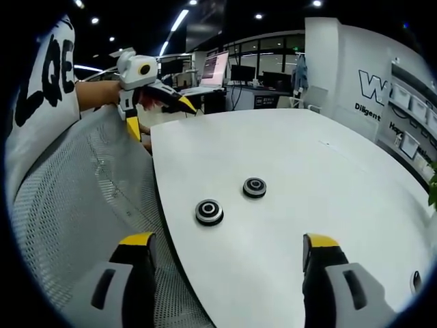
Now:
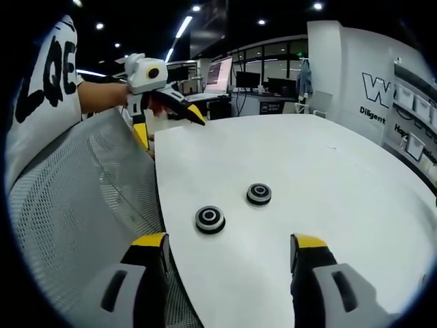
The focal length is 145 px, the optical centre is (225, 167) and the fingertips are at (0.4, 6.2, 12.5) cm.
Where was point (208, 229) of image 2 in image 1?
[208, 222]
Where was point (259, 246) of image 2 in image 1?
[256, 238]
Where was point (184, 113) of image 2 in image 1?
[175, 105]
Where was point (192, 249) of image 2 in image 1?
[193, 241]
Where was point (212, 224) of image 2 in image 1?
[211, 217]
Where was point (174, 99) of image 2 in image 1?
[165, 92]
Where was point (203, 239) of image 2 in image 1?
[203, 231]
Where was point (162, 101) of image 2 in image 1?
[153, 95]
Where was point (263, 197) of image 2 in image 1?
[259, 191]
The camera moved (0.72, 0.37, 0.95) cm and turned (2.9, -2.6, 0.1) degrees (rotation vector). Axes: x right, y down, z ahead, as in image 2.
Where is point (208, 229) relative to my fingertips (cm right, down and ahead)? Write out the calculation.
In image 1: (208, 222)
Lens distortion: small
With the camera's turn undone = (208, 222) rotated by (-2.9, 2.6, -0.1) degrees = (214, 230)
Parallax in x = 214 - 208 = 6 px, too small to triangulate
Depth by eye ~ 18.7 cm
Right of the camera ~ -2.3 cm
Down from the camera ~ 8.6 cm
From the fingertips = (right, down, depth) - fingertips = (-2.3, 8.6, 18.7) - (0.4, 6.2, 12.5) = (-2.7, 2.4, 6.2) cm
Between the fingers? no
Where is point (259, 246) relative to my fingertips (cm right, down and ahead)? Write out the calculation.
In image 1: (256, 238)
Lens distortion: too large to triangulate
Depth by eye ~ 17.4 cm
Right of the camera ~ 4.8 cm
Down from the camera ~ 10.8 cm
From the fingertips = (right, down, depth) - fingertips = (4.8, 10.8, 17.4) - (0.4, 6.2, 12.5) = (4.4, 4.6, 4.9) cm
Between the fingers? no
